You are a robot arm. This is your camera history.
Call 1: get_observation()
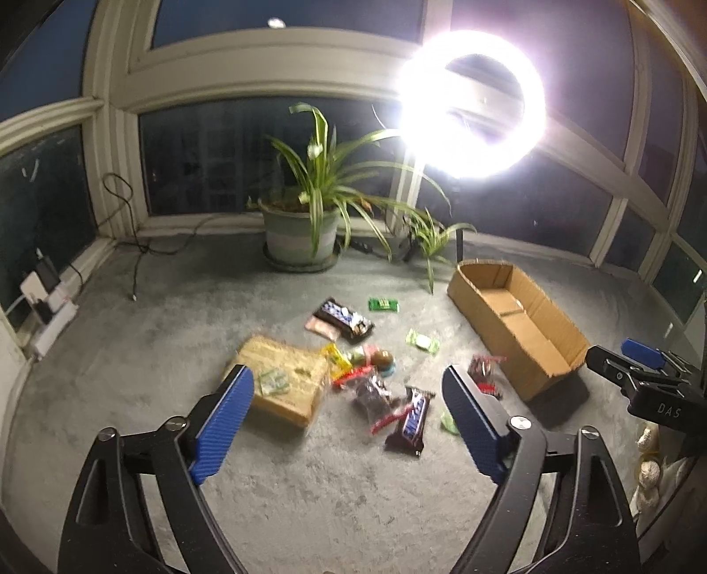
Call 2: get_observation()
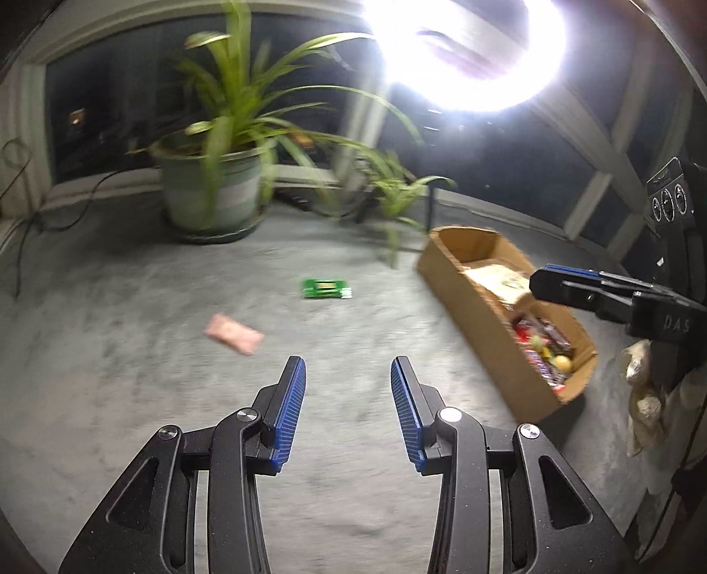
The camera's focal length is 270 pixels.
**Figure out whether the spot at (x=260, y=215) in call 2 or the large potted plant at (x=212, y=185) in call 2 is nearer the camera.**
Pretty sure it's the large potted plant at (x=212, y=185) in call 2.

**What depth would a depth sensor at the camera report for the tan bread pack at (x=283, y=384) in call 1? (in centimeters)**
I'd estimate 26.7 cm.

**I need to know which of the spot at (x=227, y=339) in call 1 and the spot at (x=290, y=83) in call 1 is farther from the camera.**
The farther one is the spot at (x=290, y=83) in call 1.

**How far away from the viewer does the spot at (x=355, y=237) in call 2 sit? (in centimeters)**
Its depth is about 37.9 cm.

